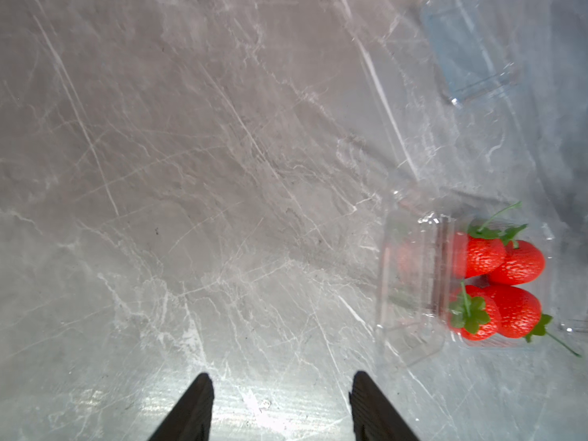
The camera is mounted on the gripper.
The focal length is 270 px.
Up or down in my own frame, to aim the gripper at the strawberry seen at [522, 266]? down
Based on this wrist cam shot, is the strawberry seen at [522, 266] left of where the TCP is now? nope
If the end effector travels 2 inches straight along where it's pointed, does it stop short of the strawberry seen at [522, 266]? yep
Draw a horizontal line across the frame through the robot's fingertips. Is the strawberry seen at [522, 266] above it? yep
